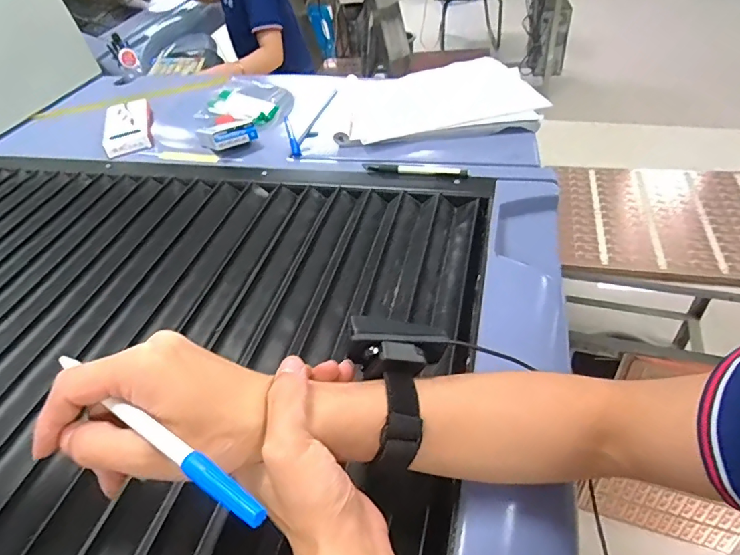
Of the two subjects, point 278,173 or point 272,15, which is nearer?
point 278,173

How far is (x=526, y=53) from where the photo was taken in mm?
2433

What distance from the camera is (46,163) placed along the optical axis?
0.773m

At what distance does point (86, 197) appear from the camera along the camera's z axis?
697 millimetres

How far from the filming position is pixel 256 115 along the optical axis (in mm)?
833

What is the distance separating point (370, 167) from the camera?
651 millimetres

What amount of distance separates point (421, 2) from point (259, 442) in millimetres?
2647

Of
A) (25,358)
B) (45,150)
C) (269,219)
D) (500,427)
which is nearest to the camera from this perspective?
(500,427)

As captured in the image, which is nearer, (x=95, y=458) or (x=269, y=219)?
(x=95, y=458)

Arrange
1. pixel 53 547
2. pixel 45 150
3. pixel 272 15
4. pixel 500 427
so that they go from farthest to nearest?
1. pixel 272 15
2. pixel 45 150
3. pixel 53 547
4. pixel 500 427

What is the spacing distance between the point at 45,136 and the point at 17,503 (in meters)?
0.714

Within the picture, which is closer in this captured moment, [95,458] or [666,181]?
[95,458]

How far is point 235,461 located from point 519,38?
2.696 metres

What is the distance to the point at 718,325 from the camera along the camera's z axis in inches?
51.87

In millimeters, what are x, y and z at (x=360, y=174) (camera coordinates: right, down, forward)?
(-13, -143, 645)

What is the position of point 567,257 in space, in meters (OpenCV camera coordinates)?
(0.330, -0.033, 0.776)

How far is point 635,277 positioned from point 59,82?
1161 mm

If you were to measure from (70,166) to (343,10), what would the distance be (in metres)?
2.044

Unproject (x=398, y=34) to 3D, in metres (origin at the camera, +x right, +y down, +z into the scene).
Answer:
(0.146, -1.249, 2.387)

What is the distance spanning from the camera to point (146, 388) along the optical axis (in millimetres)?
240

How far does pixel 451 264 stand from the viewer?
522mm

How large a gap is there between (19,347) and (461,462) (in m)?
0.457

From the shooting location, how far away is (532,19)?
2271mm
